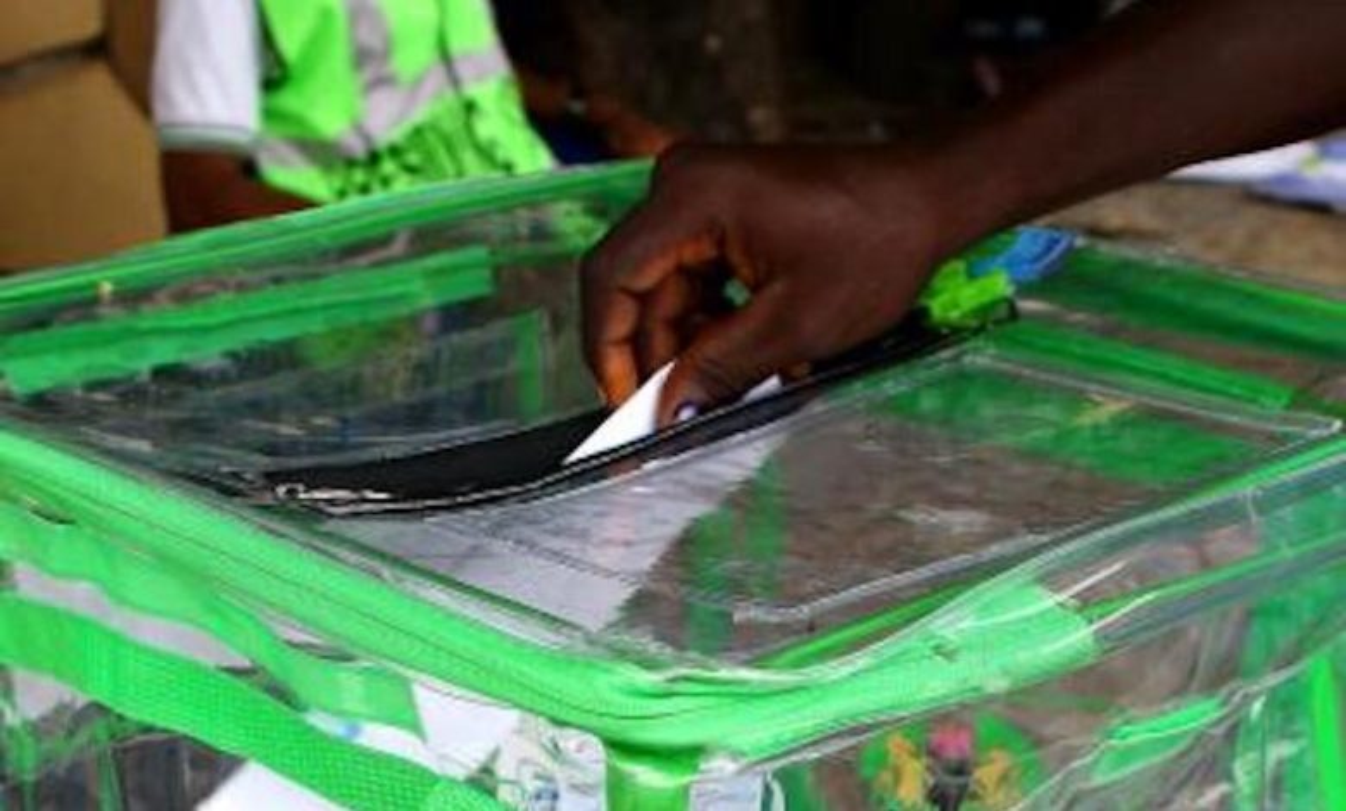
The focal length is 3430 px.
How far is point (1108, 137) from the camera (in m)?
1.415
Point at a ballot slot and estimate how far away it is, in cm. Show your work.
Location: (559, 437)
Edges: (280, 499), (963, 333)
Apparent size = sqrt((963 - 280)**2 + (499 - 333)**2) = 703 px
True size ~ 29.0 cm
Distance from the camera = focal length * true size / apparent size = 3430 * 29.0 / 703 = 141.5 cm
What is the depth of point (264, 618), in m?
1.214
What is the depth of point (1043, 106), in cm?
141.5
